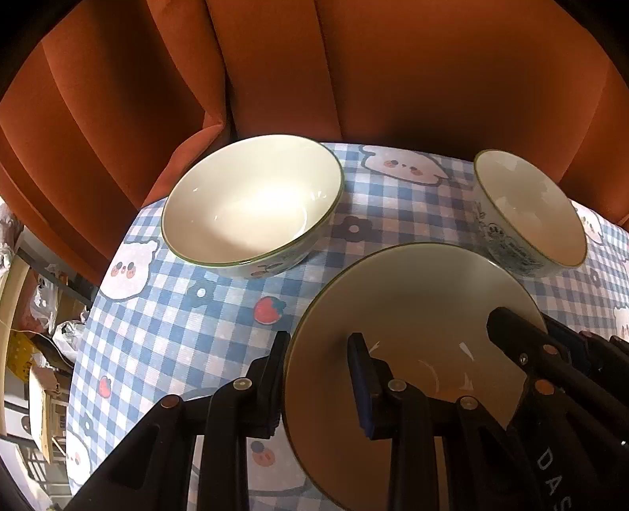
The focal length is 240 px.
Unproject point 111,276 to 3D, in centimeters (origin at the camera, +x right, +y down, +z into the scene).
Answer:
(-24.2, 1.8, 21.4)

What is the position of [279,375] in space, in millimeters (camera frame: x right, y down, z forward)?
(-13, 45, 83)

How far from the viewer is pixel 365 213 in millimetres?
219

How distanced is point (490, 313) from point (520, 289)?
0.068 feet

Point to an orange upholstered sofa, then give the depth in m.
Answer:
(355, 70), 0.197 m

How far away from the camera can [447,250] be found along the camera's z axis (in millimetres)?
105

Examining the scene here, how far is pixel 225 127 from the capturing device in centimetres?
24.1

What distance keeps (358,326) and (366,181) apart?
17.4 cm

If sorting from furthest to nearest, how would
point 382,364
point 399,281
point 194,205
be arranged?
1. point 194,205
2. point 399,281
3. point 382,364

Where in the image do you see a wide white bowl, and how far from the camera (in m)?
(252, 201), 0.198 m

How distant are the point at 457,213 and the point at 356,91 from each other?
0.168 meters

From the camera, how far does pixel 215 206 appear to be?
18.5 centimetres

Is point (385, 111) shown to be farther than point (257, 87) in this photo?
Yes

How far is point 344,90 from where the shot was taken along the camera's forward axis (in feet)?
0.728

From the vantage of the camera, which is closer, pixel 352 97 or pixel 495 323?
pixel 495 323

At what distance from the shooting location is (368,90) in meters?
0.217

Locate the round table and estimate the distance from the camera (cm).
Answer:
(189, 331), 17.3 cm

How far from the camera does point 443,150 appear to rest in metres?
0.261

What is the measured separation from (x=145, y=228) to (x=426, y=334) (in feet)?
1.014

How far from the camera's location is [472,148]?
9.49 inches
